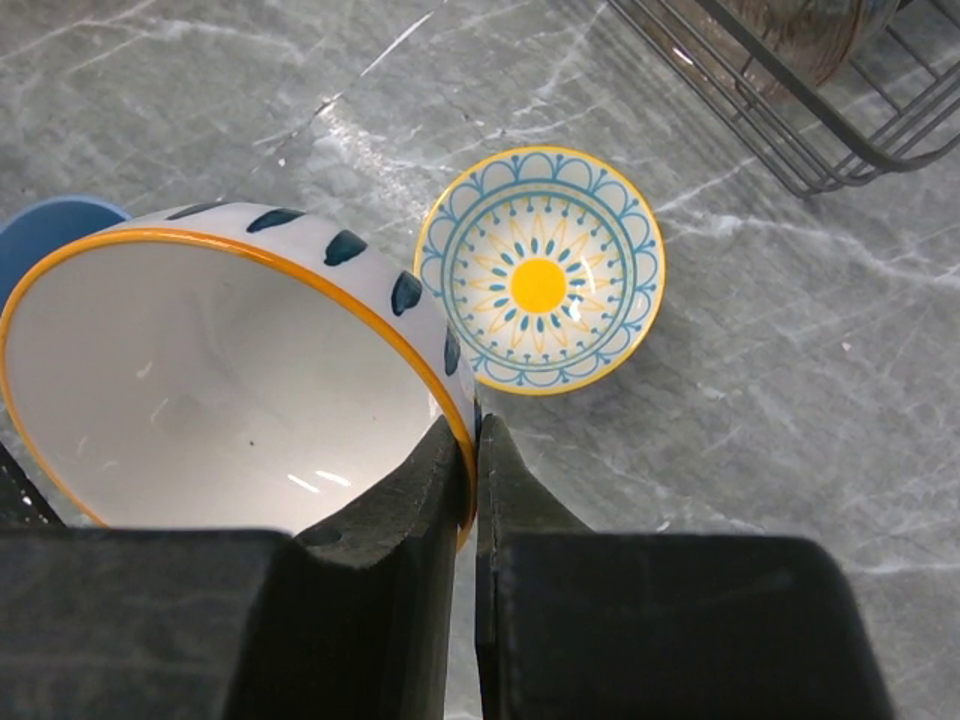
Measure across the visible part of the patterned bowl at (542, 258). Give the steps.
Actual span: about 12.0 cm
Opposite edges: (488, 159), (608, 372)
Apparent span = sqrt((608 - 488)^2 + (372 - 159)^2) = 244 px
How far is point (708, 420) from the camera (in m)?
0.352
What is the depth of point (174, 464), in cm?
16.7
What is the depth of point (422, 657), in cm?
6.7
